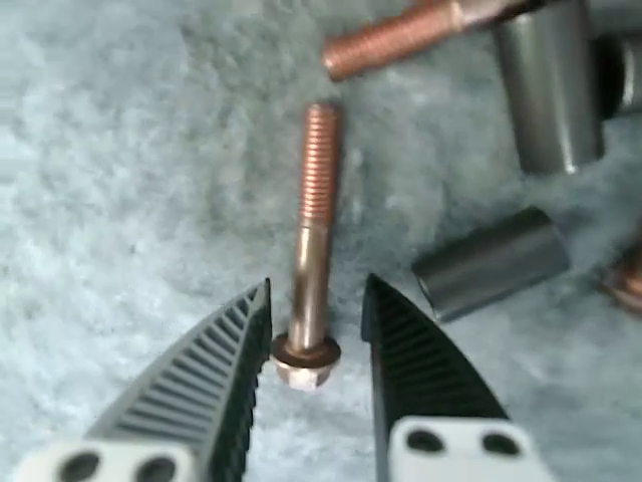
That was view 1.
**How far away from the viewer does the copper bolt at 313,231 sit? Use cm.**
12.0 cm

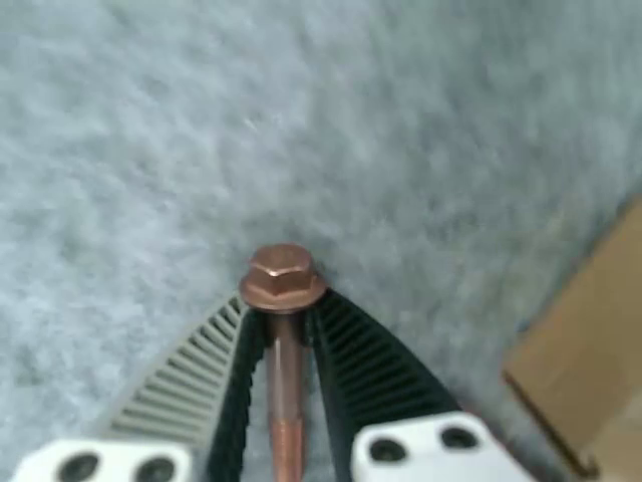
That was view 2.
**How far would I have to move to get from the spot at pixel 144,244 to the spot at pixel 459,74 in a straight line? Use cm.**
8.5 cm

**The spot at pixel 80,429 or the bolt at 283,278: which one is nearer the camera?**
the bolt at 283,278

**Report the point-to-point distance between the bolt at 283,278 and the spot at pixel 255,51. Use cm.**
5.0 cm

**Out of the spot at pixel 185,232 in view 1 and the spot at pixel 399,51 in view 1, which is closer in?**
the spot at pixel 399,51 in view 1

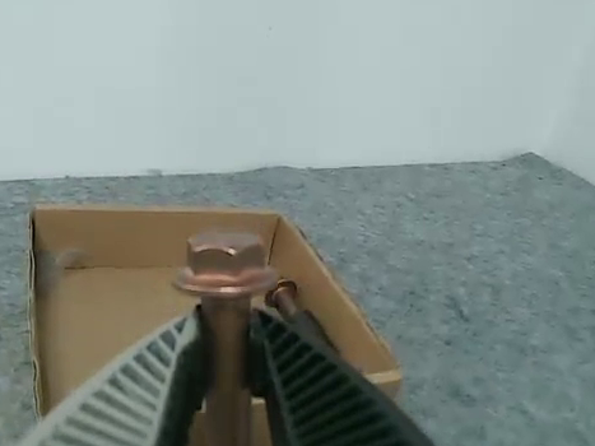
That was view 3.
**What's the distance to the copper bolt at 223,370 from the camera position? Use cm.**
12.4 cm

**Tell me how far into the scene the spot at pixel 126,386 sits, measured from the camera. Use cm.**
9.9 cm

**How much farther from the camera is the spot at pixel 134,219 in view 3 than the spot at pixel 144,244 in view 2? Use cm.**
33.4 cm

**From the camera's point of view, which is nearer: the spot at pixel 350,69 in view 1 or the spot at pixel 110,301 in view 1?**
the spot at pixel 350,69 in view 1

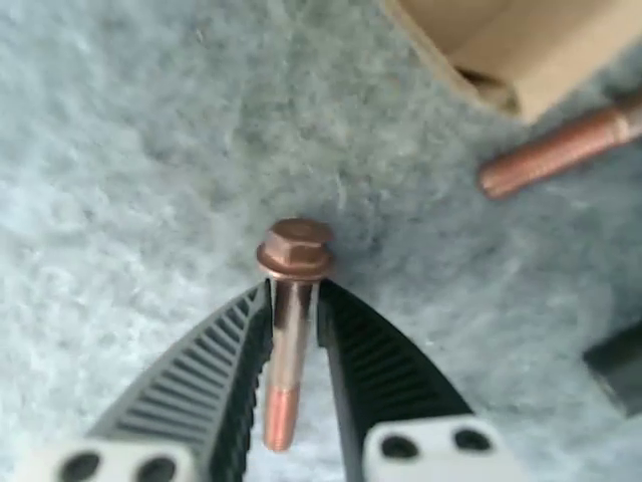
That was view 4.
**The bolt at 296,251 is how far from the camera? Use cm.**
11.7 cm

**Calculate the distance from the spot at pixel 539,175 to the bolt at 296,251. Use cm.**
6.8 cm

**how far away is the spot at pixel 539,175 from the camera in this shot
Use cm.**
12.2 cm

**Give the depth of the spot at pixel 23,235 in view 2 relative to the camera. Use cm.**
10.8 cm

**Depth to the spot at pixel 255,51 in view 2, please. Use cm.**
9.8 cm

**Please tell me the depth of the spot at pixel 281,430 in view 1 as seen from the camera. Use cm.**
15.3 cm

